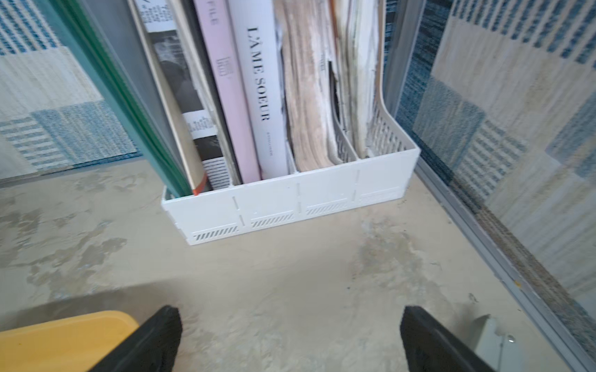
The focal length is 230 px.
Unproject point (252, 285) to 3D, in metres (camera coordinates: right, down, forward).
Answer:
(-0.057, 0.115, 0.291)

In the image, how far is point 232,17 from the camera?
8.72 inches

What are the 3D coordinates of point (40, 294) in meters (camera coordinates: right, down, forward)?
(-0.336, 0.132, 0.295)

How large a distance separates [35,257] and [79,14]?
36.1 cm

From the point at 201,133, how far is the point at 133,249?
192mm

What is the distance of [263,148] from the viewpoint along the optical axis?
0.33 metres

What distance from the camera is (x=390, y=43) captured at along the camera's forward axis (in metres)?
0.46

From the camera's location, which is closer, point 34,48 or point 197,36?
point 197,36

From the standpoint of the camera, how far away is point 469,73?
0.35 m

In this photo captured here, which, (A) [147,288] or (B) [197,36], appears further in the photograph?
(A) [147,288]

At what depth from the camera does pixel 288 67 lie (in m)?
0.27

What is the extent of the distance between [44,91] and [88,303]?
353 mm

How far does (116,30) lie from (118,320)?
0.24 m

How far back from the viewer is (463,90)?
366 mm

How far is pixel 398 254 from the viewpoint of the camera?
0.31m

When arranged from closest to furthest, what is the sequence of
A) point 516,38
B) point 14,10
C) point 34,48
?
point 516,38 < point 14,10 < point 34,48

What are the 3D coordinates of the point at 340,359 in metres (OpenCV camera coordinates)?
(0.042, 0.163, 0.239)

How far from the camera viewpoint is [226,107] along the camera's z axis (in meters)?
0.22

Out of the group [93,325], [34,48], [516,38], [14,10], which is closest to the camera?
[93,325]

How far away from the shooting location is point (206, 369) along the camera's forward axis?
23.7 centimetres

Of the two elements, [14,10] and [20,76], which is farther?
[20,76]

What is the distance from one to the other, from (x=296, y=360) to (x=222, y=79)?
0.26 metres

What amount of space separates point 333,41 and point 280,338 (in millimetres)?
314
